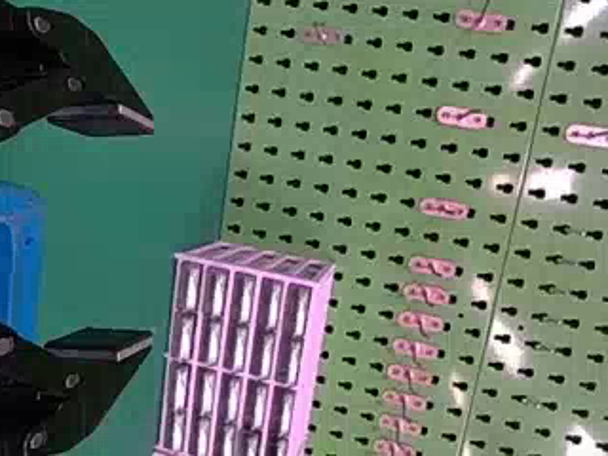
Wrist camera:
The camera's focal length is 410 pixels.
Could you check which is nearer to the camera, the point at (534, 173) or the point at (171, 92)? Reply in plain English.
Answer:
Should be the point at (171, 92).
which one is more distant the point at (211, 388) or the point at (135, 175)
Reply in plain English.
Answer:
That's the point at (211, 388).
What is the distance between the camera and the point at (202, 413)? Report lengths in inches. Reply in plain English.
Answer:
I'd estimate 24.9 in.
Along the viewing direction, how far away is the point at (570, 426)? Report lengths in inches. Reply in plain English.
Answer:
The camera is 25.9 in from the point at (570, 426).
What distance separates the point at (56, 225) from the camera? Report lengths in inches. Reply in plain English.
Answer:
Roughly 15.6 in from the viewpoint.
